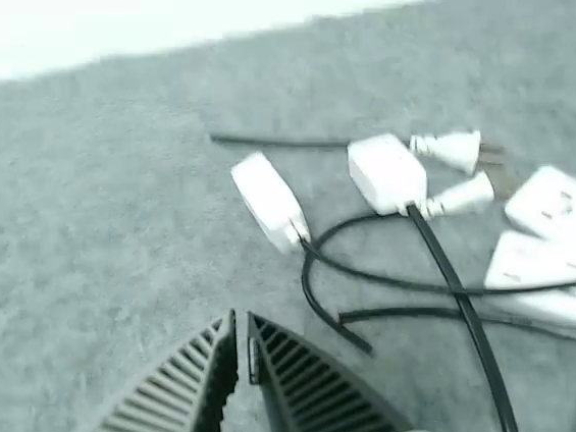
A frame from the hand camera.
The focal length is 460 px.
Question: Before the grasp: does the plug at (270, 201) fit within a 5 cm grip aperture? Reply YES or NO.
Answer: YES

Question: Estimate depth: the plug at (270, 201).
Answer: The plug at (270, 201) sits about 24.4 cm away.

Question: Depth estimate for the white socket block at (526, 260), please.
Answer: The white socket block at (526, 260) sits about 21.3 cm away.

